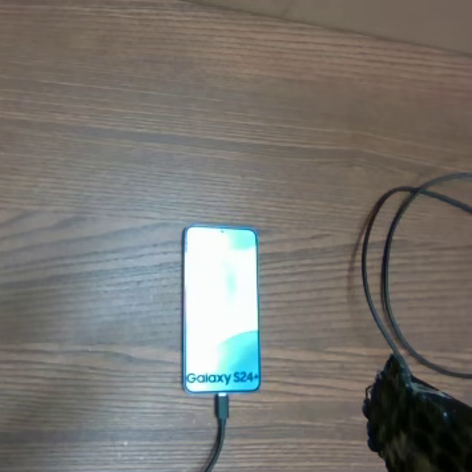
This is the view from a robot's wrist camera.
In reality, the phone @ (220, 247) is 7.4 centimeters wide.
